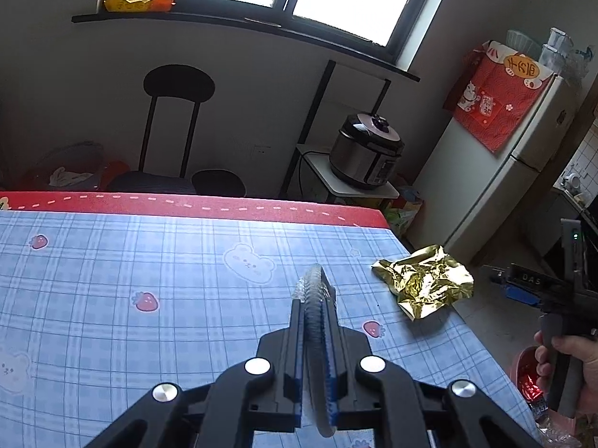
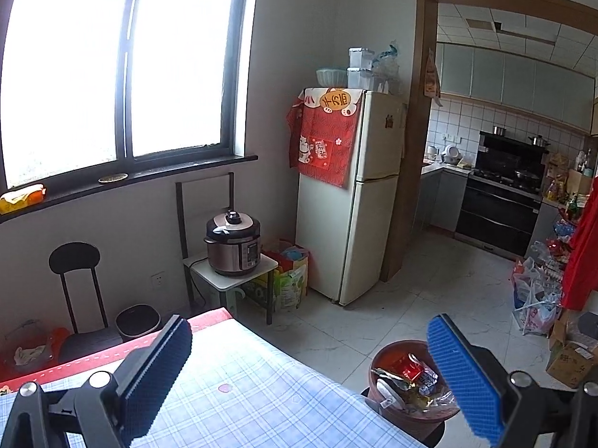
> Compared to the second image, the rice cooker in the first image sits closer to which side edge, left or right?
Right
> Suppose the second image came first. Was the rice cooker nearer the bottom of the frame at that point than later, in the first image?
Yes
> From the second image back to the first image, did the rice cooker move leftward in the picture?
No
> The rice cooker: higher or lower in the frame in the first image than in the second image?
Higher
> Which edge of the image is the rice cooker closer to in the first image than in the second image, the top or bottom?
Top
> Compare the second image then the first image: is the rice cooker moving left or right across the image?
Right
